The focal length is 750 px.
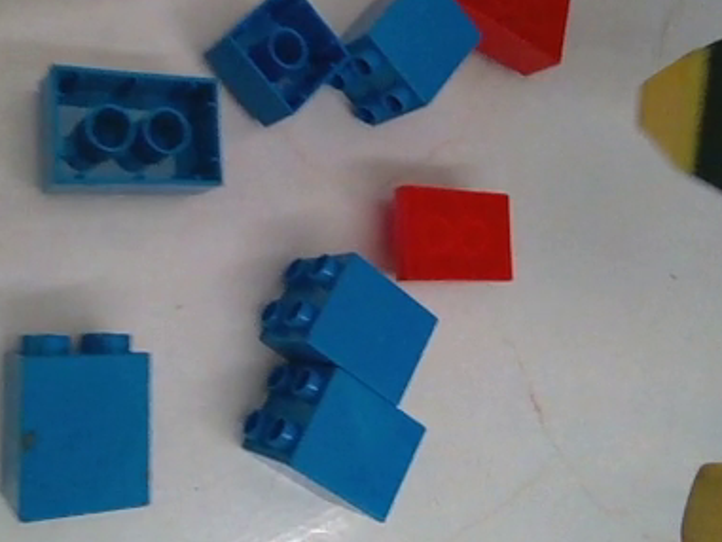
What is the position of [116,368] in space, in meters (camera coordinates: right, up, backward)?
(-0.061, -0.024, -0.183)

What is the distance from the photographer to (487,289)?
0.297m

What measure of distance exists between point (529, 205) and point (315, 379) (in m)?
0.138

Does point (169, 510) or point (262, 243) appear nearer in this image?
point (169, 510)

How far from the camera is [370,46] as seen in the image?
9.31 inches

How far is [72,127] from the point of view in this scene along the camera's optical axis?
0.196 metres

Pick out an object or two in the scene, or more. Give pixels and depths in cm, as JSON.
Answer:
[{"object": "lone blue brick", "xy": [76, 425], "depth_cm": 17.7}]

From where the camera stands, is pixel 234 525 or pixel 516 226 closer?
pixel 234 525

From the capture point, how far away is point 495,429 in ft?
0.969

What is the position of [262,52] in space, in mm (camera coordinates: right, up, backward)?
(-30, 67, -225)

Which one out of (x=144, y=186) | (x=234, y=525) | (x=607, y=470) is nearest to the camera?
(x=144, y=186)

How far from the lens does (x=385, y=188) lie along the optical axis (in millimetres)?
272

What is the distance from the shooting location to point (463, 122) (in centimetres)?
29.5

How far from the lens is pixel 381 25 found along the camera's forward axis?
0.775 ft

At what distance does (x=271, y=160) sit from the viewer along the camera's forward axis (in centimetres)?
24.6

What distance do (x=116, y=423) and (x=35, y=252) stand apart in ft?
0.185

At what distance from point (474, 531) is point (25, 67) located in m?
0.223

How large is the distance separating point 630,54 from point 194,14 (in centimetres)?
22.1
